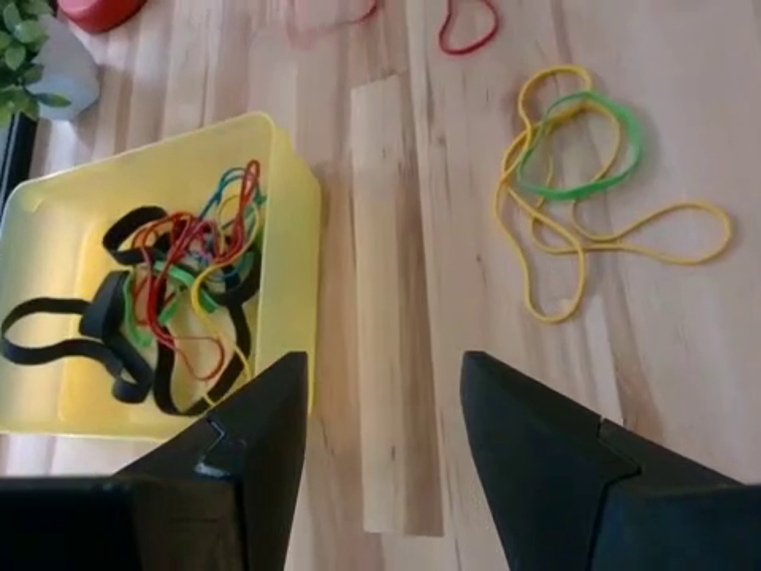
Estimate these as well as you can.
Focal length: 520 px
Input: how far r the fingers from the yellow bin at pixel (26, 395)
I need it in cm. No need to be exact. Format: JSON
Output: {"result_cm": 38}
